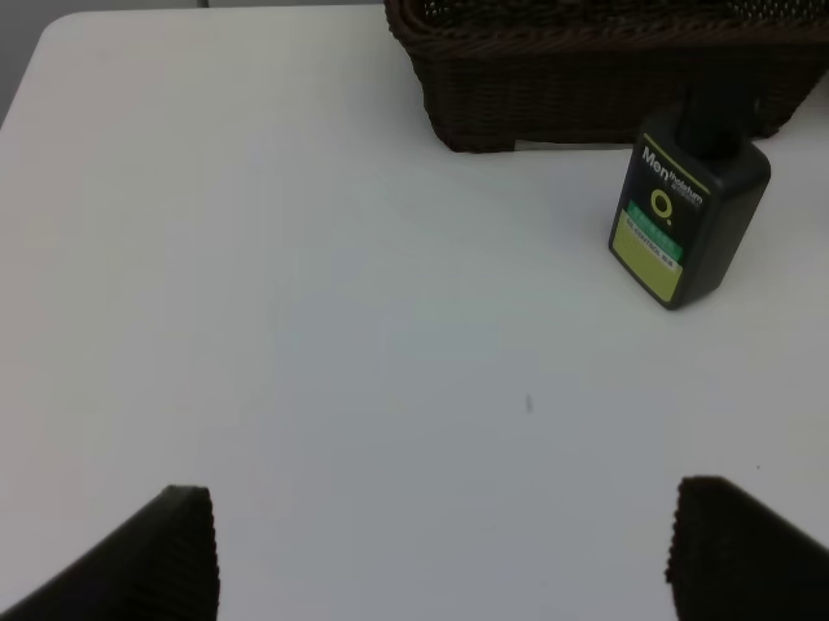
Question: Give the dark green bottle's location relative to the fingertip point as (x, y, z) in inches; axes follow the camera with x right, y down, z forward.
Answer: (4.9, -3.2, 10.2)

